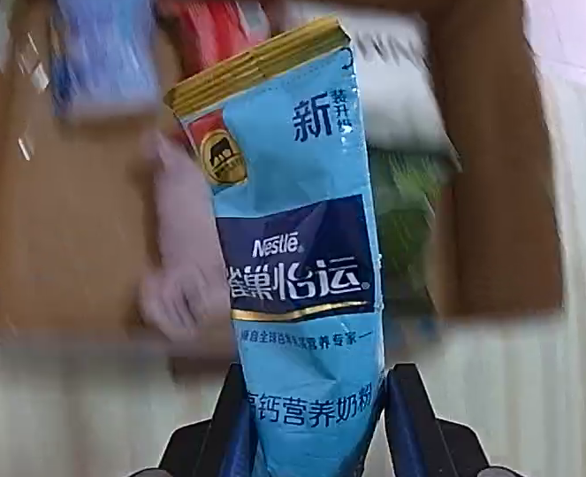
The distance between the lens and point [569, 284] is 41.9 cm.
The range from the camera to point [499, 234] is 33.8 cm.
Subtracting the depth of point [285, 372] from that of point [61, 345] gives 21.6 cm.
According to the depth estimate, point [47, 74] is 32.9 cm from the camera.
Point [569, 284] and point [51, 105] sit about 42.4 cm from each other.
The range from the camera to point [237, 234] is 9.7 cm.
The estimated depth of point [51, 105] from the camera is 32.8 cm.
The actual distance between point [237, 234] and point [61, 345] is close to 26.5 cm.
